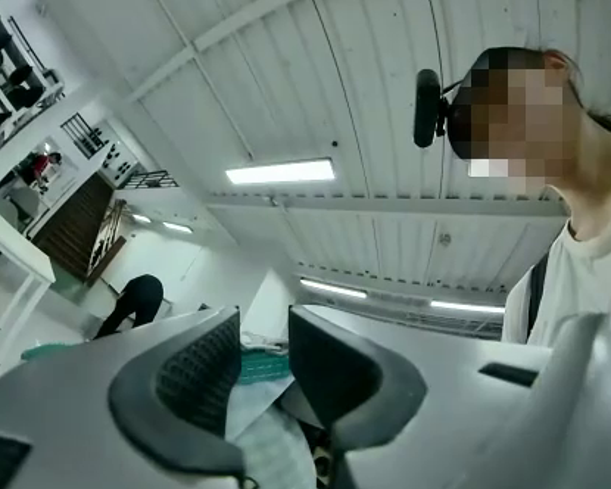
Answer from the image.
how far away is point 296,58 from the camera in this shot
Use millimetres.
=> 1367
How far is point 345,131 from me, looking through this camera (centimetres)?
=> 186.7
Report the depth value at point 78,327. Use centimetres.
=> 203.9
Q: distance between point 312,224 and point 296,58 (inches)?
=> 88.7
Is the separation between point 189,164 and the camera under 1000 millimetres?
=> no
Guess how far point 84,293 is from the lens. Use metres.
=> 3.027
